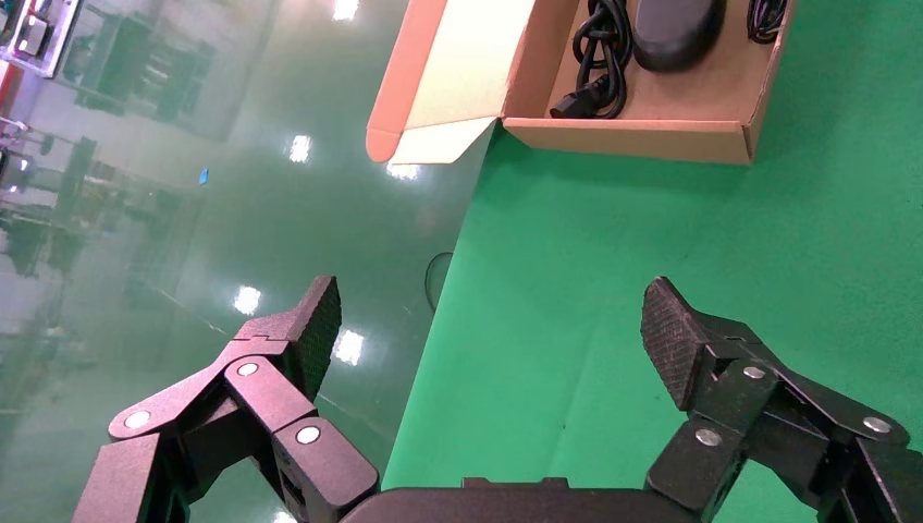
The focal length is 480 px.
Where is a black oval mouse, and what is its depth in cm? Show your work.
Pixel: (677, 24)
Edges: (634, 35), (717, 35)
Apparent size = 717 − 634 = 83 px
Real size ≈ 5.8 cm
Distance from the camera = focal length × real size ÷ apparent size = 480 × 5.8 ÷ 83 = 33.5 cm
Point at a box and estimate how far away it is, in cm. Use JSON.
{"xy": [482, 65], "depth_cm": 46.5}
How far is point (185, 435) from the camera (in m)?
0.09
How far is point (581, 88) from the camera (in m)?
0.38
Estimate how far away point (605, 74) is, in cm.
37.6
